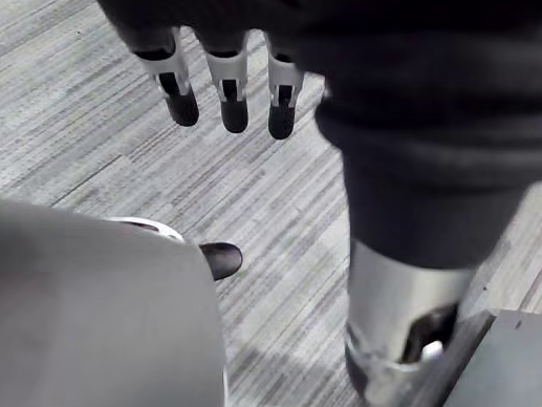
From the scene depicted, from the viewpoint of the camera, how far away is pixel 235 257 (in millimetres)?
587

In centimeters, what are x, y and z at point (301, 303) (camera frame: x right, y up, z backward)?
(5.8, -19.1, -61.0)

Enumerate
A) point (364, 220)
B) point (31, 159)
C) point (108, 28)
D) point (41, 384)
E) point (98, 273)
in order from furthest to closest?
1. point (108, 28)
2. point (31, 159)
3. point (98, 273)
4. point (41, 384)
5. point (364, 220)

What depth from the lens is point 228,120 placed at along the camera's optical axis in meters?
0.207

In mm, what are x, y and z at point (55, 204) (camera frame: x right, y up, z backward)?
(-360, -1, -537)

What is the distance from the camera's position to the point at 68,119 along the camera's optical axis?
56.8 centimetres

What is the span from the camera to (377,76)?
0.045 meters

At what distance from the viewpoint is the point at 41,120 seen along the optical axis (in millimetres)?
556

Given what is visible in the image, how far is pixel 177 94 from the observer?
0.165m

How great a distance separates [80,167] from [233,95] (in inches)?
18.89

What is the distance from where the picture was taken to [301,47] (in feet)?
0.173

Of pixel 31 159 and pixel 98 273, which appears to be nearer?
pixel 98 273

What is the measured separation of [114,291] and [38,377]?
0.034m

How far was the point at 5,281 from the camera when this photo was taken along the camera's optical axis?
0.353 feet

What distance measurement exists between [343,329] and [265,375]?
0.554 ft

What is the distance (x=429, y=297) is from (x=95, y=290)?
116 millimetres

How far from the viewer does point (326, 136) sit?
0.056 m

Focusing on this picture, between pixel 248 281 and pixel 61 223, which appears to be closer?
pixel 61 223

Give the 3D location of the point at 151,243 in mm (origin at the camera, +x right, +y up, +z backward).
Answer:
(-56, -19, -150)

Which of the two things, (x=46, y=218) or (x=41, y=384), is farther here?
(x=46, y=218)

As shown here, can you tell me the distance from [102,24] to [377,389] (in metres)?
0.745

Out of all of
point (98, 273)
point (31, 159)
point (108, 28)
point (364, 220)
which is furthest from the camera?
point (108, 28)

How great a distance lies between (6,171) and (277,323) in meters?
0.526
